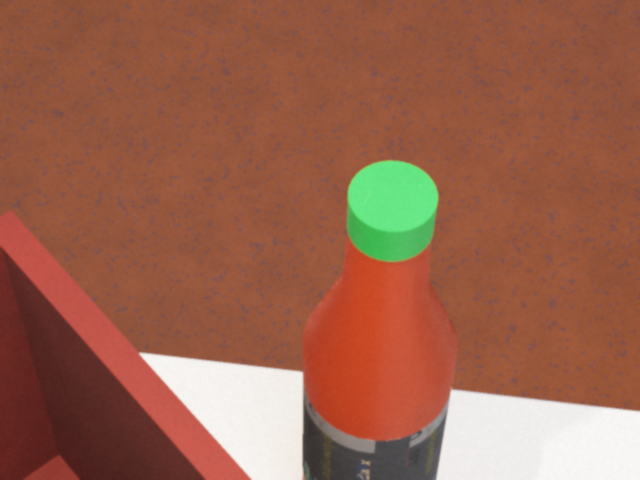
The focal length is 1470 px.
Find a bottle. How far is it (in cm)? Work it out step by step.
Location: (380, 341)
Endpoints: (308, 320), (450, 320)
Size in the image = 450 − 308 = 142 px
Physical size ≈ 5.4 cm
Distance = focal length × physical size ÷ size in the image = 1470 × 5.4 ÷ 142 = 55.9 cm
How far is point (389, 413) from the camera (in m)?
0.553
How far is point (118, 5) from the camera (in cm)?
212.1
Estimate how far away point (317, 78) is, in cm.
204.3
